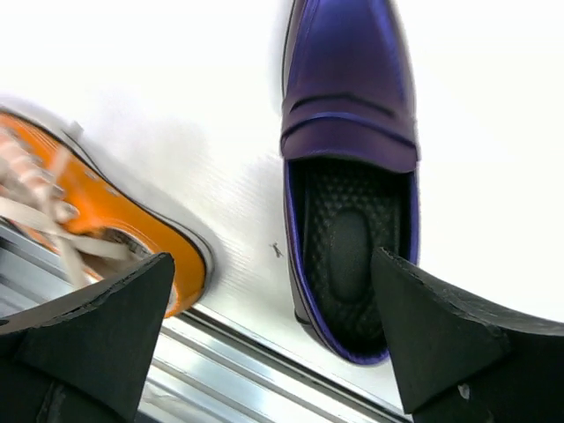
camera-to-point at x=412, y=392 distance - 4.1 inches
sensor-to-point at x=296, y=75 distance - 8.1 inches
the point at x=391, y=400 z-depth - 11.1 inches
